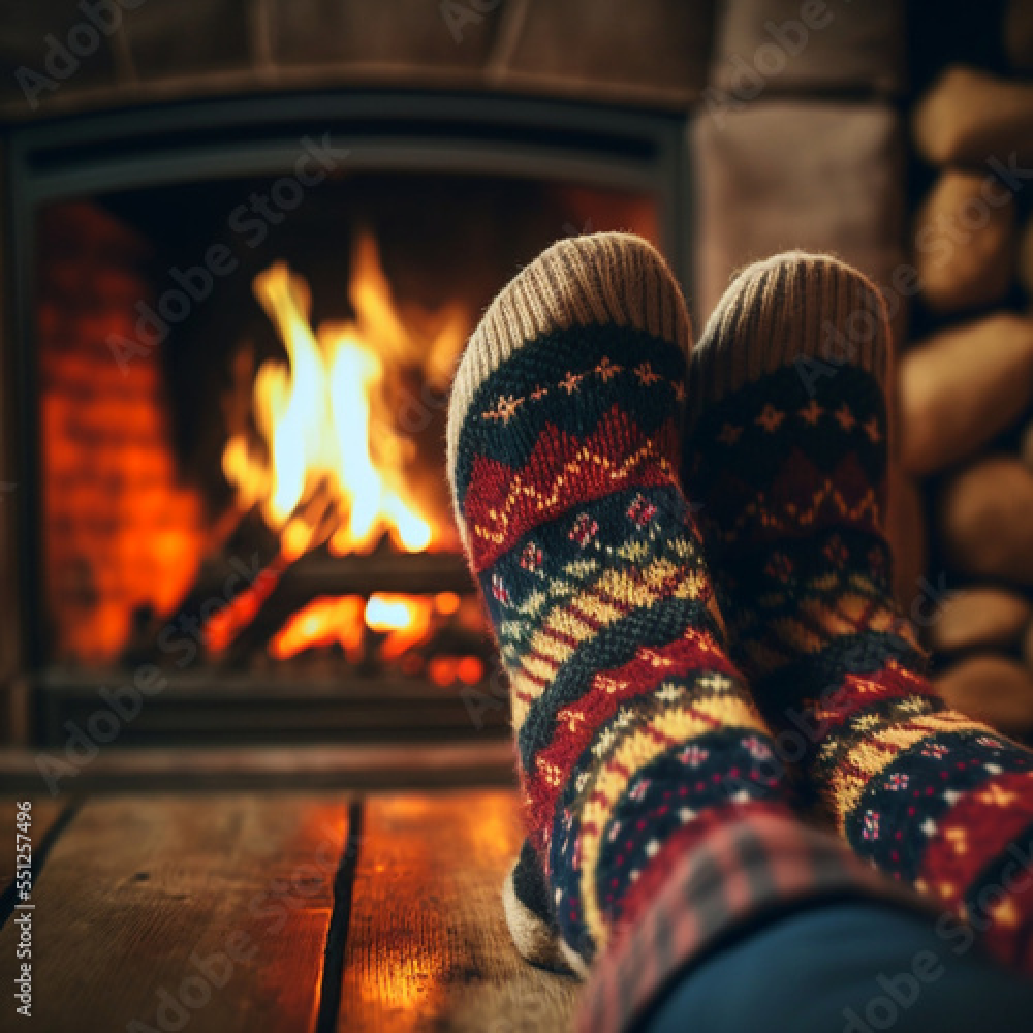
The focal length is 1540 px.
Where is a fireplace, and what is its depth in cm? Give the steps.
Location: (275, 397)
Edges: (120, 744), (424, 94)
Size in the image = √((424 − 120)² + (744 − 94)²) = 718 px
Real size ≈ 91.3 cm
Depth = focal length × real size ÷ size in the image = 1540 × 91.3 ÷ 718 = 195.8 cm
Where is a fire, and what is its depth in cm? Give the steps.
Location: (343, 453)
Edges: (348, 655), (364, 234)
Size in the image = √((364 − 348)² + (655 − 234)²) = 421 px
Real size ≈ 54.4 cm
Depth = focal length × real size ÷ size in the image = 1540 × 54.4 ÷ 421 = 199.0 cm
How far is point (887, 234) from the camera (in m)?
1.773
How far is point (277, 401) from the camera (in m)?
1.987
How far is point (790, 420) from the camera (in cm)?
148.7
